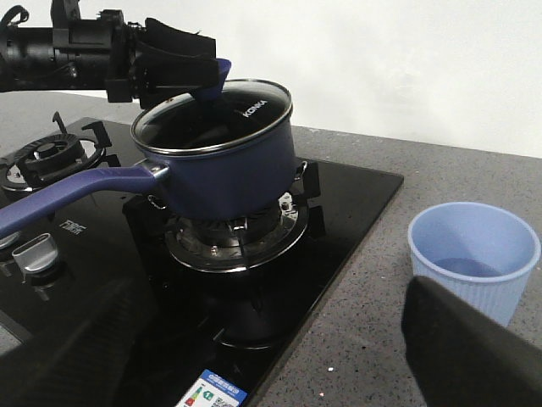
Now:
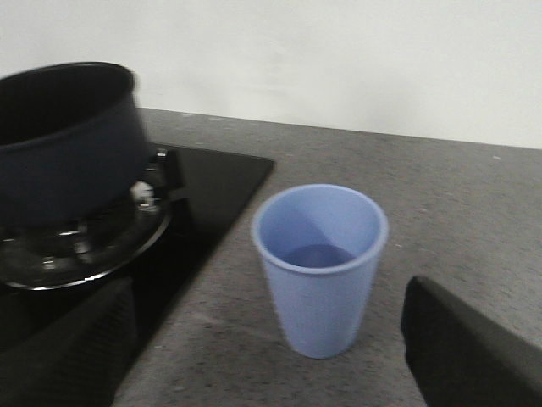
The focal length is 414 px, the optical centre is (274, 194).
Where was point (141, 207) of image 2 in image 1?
[283, 211]
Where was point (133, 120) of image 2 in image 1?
[290, 137]
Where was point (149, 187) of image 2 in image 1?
[288, 194]
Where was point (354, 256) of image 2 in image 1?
[500, 272]
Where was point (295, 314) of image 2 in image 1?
hidden
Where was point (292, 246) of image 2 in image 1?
[436, 257]
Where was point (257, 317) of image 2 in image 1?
[394, 319]
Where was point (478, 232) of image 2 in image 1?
out of view
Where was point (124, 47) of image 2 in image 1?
[267, 69]
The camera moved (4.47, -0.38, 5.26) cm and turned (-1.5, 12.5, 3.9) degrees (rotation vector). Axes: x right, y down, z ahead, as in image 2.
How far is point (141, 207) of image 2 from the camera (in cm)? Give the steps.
In image 1: (283, 211)
Lens distortion: small
With the camera's turn undone = (283, 211) rotated by (1.5, -12.5, -3.9) degrees = (193, 203)
Shift in x = 193 - 141 = 52 px
Pixels from centre = 193 - 274 = -81 px
Depth = (focal length * move right - pixels from centre * move ahead) / shift = (414 * 4.47 - (-81) * 5.26) / 52 = (1850.58 - (-426.06)) / 52 = 2276.64 / 52 = 43.8 cm
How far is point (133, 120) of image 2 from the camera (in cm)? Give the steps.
In image 1: (290, 137)
Lens distortion: small
With the camera's turn undone = (290, 137) rotated by (1.5, -12.5, -3.9) degrees = (194, 127)
Shift in x = 194 - 133 = 61 px
Pixels from centre = 194 - 274 = -80 px
Depth = (focal length * move right - pixels from centre * move ahead) / shift = (414 * 4.47 - (-80) * 5.26) / 61 = (1850.58 - (-420.8)) / 61 = 2271.38 / 61 = 37.2 cm
